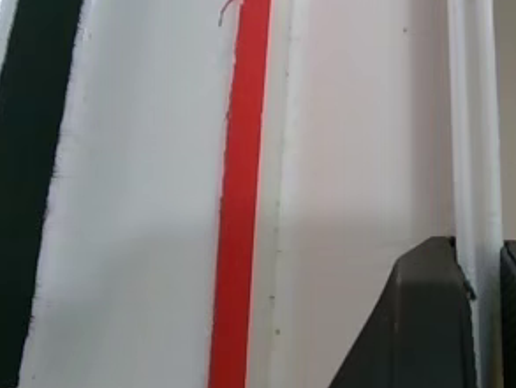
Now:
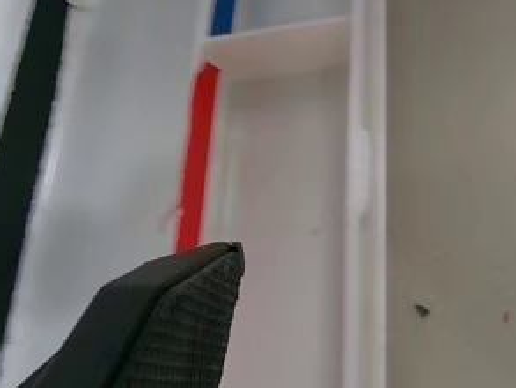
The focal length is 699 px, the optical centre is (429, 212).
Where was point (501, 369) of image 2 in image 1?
out of view
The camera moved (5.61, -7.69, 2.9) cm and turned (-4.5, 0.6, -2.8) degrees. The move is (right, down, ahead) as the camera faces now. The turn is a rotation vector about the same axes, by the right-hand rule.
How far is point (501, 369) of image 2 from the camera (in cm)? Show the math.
Same point in image 1: out of view, so can't triangulate
Depth by eye: about 13.0 cm
